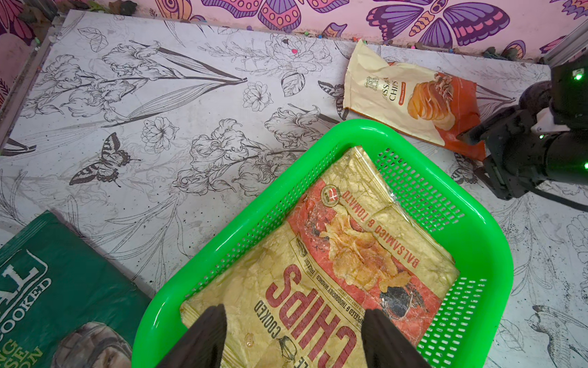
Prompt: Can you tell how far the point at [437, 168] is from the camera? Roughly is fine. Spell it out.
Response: Two hundred ninety-six millimetres

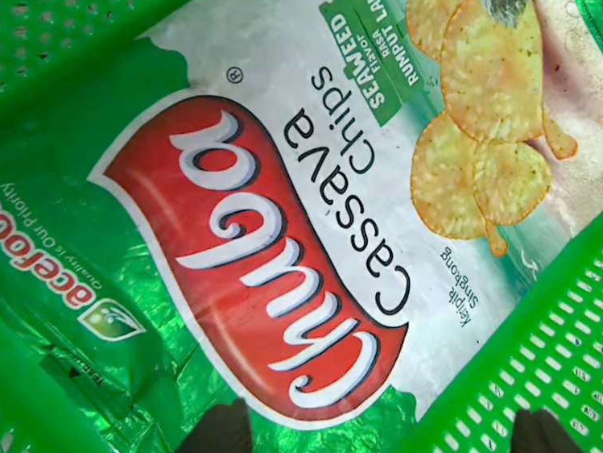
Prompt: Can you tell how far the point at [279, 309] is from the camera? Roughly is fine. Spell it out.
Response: Two hundred two millimetres

